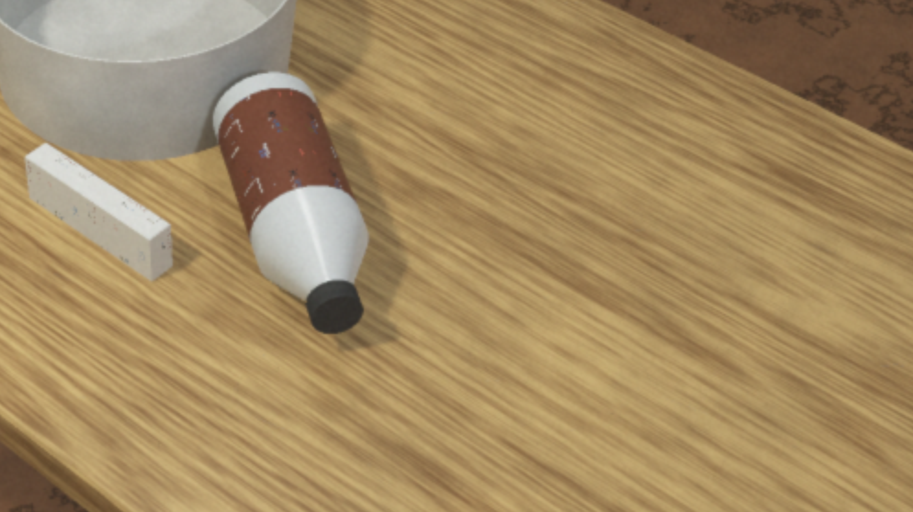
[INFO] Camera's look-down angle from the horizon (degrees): 45
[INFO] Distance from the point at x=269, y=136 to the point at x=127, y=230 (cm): 10
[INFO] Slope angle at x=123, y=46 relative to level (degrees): 0
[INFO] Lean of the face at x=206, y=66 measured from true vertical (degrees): 3
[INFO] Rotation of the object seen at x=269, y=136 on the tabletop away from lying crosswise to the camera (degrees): 72
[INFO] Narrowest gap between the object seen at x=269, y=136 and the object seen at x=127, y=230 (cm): 4
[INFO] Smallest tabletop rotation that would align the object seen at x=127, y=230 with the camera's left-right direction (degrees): 37
